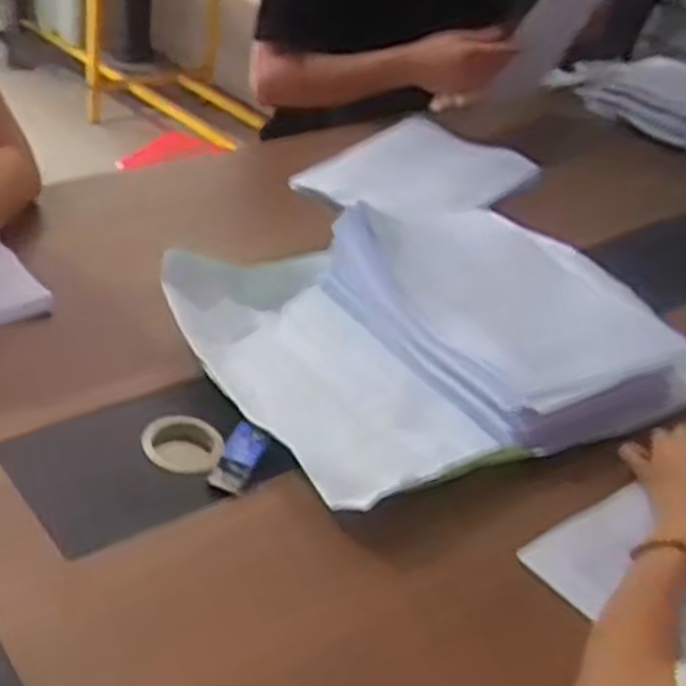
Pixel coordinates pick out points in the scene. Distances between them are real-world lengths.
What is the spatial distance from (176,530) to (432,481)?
0.205 metres

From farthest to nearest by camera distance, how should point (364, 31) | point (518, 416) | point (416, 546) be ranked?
point (364, 31) > point (518, 416) > point (416, 546)

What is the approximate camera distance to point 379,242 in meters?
0.954

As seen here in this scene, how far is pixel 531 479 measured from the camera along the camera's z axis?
31.05 inches

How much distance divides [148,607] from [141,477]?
150 mm

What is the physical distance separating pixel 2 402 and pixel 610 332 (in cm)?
67.6

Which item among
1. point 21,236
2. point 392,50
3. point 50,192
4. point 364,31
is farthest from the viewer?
point 364,31

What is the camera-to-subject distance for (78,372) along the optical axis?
80.1cm

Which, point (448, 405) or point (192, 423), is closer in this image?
point (192, 423)

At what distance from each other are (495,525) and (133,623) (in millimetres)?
299

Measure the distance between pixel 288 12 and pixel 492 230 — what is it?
2.302 feet

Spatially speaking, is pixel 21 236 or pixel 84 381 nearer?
pixel 84 381

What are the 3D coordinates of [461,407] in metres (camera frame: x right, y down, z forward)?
(0.108, 0.063, 0.857)

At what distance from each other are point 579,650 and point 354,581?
0.533 feet

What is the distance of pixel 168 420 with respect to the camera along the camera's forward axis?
29.44 inches

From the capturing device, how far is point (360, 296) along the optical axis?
0.950m

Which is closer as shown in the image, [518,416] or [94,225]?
[518,416]

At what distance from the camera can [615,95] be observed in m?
1.803

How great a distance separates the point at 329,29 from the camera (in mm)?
1661

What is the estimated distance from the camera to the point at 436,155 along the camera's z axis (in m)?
1.279

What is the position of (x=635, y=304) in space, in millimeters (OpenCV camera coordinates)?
(309, -36, 1030)

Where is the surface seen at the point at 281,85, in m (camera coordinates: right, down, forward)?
(-0.113, -0.441, 1.581)

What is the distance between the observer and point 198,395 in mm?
773
